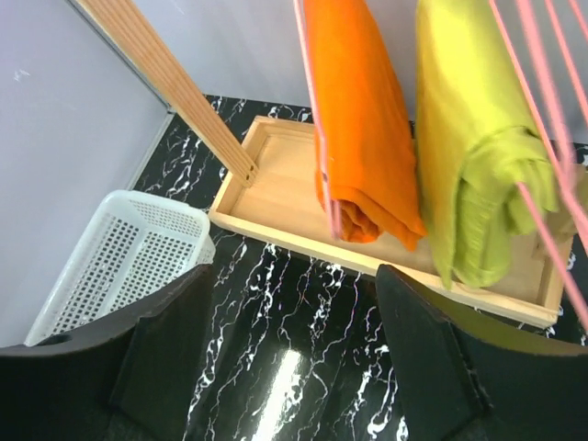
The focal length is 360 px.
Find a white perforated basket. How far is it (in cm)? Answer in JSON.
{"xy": [165, 209], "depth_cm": 66.2}
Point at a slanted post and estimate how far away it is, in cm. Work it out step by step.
Location: (175, 83)
Edges: (160, 95), (186, 72)
Apparent size = sqrt((186 - 160)^2 + (95 - 72)^2) = 35 px
Real size: about 5.0 cm
Distance from the camera = focal length * real size / apparent size = 360 * 5.0 / 35 = 51.4 cm
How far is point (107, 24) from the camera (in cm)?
39.1
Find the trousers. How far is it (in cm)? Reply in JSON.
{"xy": [363, 119], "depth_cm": 36.1}
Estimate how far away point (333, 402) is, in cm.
53.7
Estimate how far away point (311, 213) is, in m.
0.666
